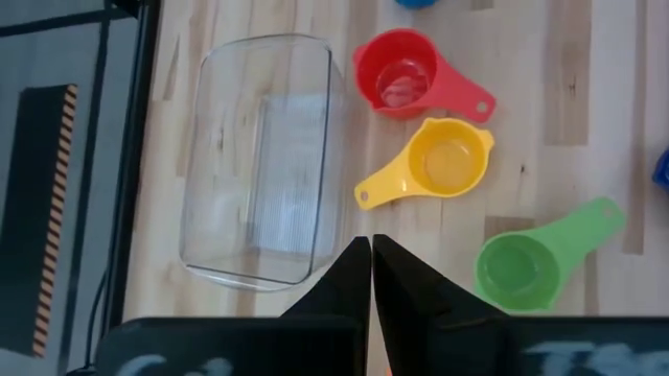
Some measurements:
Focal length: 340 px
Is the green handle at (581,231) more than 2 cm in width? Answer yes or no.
Yes.
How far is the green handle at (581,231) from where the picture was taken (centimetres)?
29.2
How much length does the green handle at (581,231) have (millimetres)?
71
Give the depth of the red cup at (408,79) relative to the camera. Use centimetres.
38.6
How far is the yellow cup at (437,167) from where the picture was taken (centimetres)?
36.5
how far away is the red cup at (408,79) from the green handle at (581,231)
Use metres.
0.229
